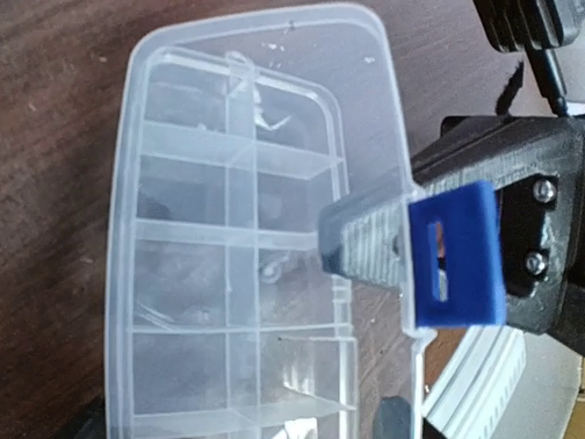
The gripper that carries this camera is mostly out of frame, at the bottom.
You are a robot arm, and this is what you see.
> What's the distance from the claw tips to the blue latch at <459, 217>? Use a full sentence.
Measured from the fingertips, the blue latch at <459, 217> is 71 mm away.
